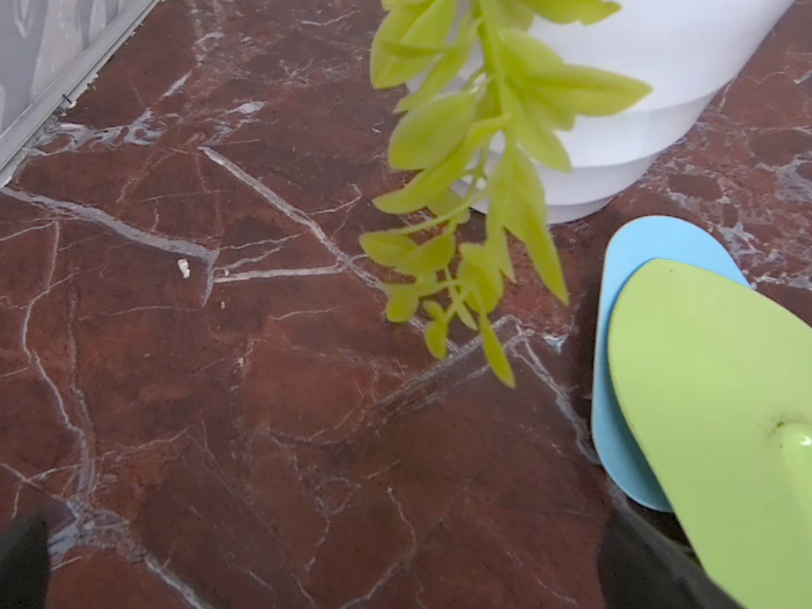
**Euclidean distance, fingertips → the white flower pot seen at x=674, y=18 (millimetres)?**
135 mm

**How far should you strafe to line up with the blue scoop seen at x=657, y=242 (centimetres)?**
Right 11.7 cm

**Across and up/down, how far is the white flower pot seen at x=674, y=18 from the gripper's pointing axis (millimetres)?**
Right 85 mm, up 70 mm

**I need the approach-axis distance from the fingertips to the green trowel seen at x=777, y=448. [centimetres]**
4.3 cm

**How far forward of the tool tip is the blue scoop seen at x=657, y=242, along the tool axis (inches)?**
4.2 in

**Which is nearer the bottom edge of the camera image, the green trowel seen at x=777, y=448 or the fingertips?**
The fingertips

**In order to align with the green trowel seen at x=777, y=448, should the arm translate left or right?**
Right

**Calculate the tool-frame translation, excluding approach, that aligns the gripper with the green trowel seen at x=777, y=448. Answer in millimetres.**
Right 120 mm, down 26 mm

